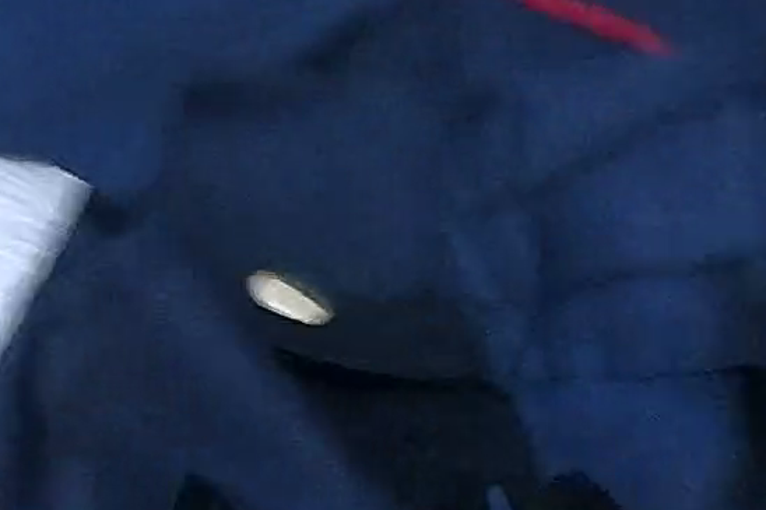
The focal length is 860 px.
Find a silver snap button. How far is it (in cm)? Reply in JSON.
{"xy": [291, 298], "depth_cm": 16.0}
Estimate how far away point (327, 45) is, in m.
0.179
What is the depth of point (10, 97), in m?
0.205
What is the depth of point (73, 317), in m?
0.173
